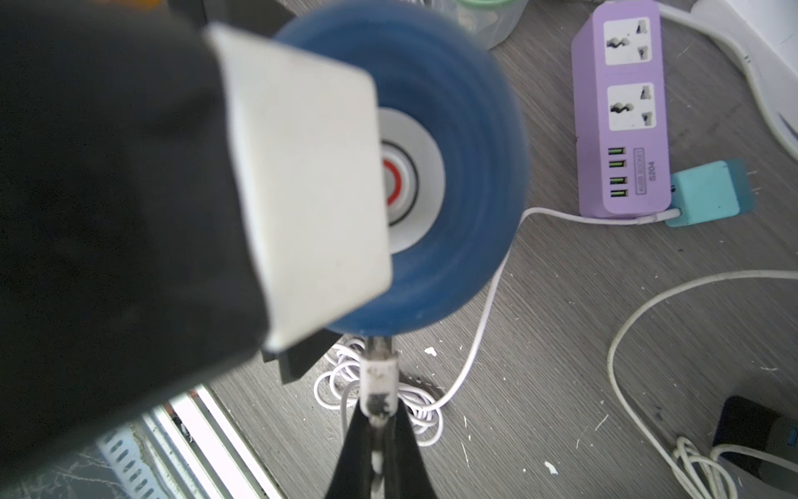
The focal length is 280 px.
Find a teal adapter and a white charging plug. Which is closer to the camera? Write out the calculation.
Teal adapter: at (708, 194), depth ≈ 20.8 cm
White charging plug: at (379, 375), depth ≈ 7.6 cm
Comparison: 7.6 < 20.8
Answer: white charging plug
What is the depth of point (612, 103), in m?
0.217
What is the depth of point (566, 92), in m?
0.252
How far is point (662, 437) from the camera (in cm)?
23.1
